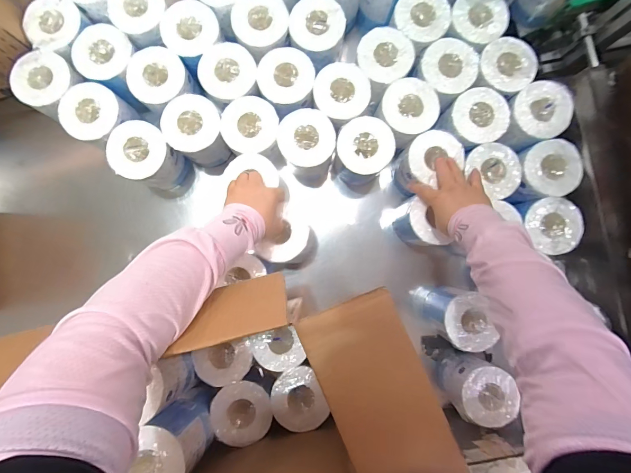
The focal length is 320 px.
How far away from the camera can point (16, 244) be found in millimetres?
732

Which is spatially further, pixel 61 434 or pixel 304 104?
pixel 304 104

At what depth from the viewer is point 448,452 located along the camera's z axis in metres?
0.297

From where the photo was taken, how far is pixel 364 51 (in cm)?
55.5

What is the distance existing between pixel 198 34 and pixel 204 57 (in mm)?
42

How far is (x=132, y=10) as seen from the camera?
0.552 m

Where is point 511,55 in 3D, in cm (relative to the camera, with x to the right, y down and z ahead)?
(34.2, -31.6, 55.7)

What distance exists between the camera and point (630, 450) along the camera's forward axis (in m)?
0.216

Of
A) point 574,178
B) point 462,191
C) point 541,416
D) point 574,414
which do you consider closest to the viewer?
point 574,414

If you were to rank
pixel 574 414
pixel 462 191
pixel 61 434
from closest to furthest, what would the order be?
1. pixel 61 434
2. pixel 574 414
3. pixel 462 191

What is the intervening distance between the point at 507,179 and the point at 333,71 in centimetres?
35.2

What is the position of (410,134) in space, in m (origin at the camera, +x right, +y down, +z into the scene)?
(0.166, -0.179, 0.555)

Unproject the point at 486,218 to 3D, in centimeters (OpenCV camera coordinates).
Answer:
(22.0, -2.3, 40.9)

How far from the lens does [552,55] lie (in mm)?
647

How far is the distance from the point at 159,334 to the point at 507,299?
36.8cm

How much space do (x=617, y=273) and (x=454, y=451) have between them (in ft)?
1.507

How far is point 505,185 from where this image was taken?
1.799 ft

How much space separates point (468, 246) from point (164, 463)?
1.591 feet

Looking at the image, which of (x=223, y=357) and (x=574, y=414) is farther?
(x=223, y=357)

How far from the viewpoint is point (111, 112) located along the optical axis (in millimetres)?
546

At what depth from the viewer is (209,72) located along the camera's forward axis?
55.1cm

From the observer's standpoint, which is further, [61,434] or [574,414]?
[574,414]

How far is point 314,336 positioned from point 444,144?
1.375 feet
